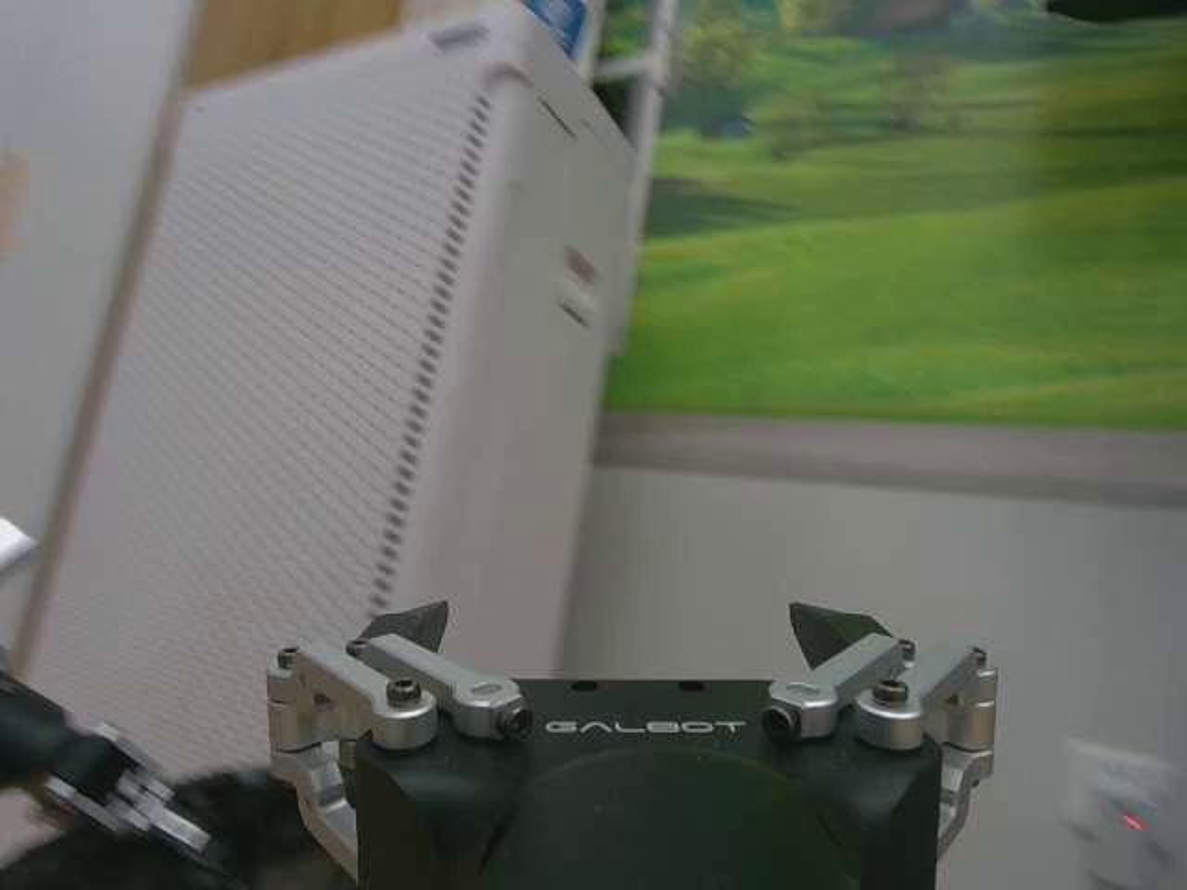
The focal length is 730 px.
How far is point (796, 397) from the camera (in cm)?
97.9
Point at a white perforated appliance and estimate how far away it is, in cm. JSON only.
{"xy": [344, 431], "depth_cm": 67.3}
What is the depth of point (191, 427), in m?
0.789
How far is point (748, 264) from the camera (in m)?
1.056
